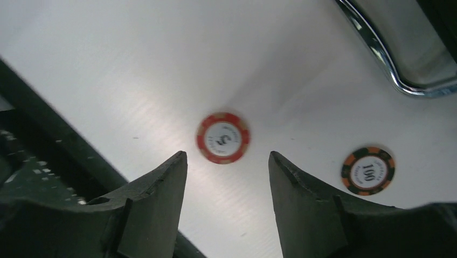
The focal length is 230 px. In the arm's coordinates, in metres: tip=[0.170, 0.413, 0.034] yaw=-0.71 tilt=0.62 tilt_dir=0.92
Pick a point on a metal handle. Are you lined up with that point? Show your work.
Metal handle: pixel (442, 88)
Going straight down, the gripper lands at: (229, 141)
Gap right in the image: about 0.132 m
Gap up in the image: about 0.043 m
Image right, in the arm's axes = (cos(yaw), sin(yaw)) = (cos(-0.71), sin(-0.71)) = (0.758, -0.652)
Image up, in the arm's axes = (-sin(yaw), cos(yaw)) = (0.652, 0.758)
Move = gap right * image right + gap up * image up = 0.132 * (0.758, -0.652) + 0.043 * (0.652, 0.758) = (0.128, -0.053) m
Target = tip + move = (0.170, 0.413) + (0.128, -0.053) = (0.298, 0.360) m
Distance to move = sqrt(0.128^2 + (-0.053)^2) = 0.139 m
Lined up (within 0.02 m)? 0.139 >= 0.02, so no
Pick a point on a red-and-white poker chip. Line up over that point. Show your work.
Red-and-white poker chip: pixel (222, 134)
Going straight down, the gripper lands at: (229, 141)
Gap right in the image: about -0.005 m
Gap up in the image: about 0.006 m
Image right, in the arm's axes = (cos(yaw), sin(yaw)) = (cos(-0.71), sin(-0.71)) = (0.758, -0.652)
Image up, in the arm's axes = (-sin(yaw), cos(yaw)) = (0.652, 0.758)
Move = gap right * image right + gap up * image up = -0.005 * (0.758, -0.652) + 0.006 * (0.652, 0.758) = (0.000, 0.008) m
Target = tip + move = (0.170, 0.413) + (0.000, 0.008) = (0.170, 0.421) m
Distance to move = sqrt(0.000^2 + 0.008^2) = 0.008 m
Already lined up (within 0.02 m)? 0.008 < 0.02, so yes
